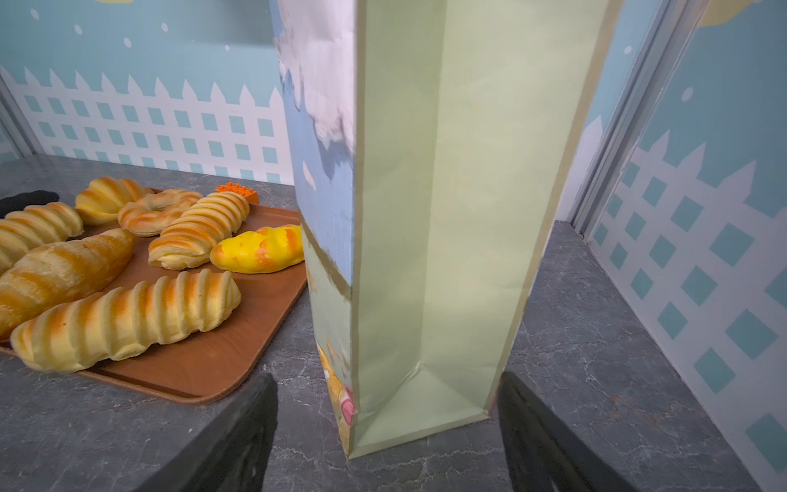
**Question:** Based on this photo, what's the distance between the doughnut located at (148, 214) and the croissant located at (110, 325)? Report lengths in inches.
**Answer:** 8.3 in

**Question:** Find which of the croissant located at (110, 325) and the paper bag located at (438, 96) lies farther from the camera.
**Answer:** the croissant

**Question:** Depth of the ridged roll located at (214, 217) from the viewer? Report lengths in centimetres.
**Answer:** 35.1 cm

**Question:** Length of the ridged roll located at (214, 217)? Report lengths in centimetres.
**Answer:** 13.4 cm

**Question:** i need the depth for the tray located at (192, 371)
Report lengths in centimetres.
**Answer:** 22.7 cm

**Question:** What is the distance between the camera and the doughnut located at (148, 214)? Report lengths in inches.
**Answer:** 14.5 in

